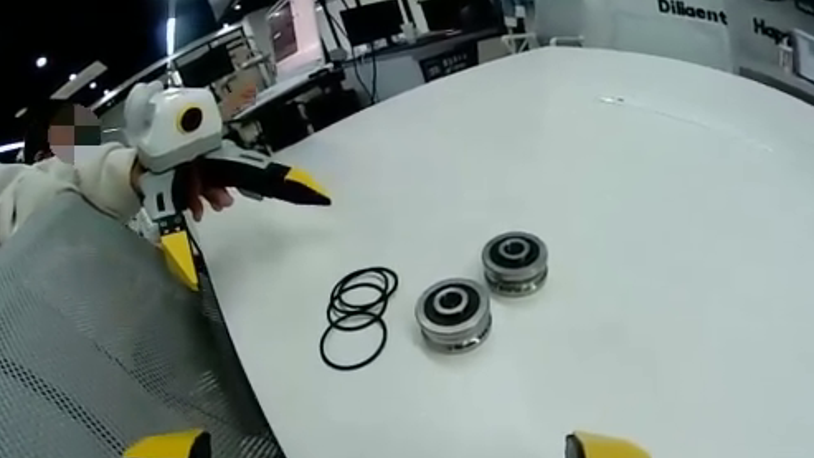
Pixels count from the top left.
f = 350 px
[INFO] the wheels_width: 40 millimetres.
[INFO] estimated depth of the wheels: 180 millimetres.
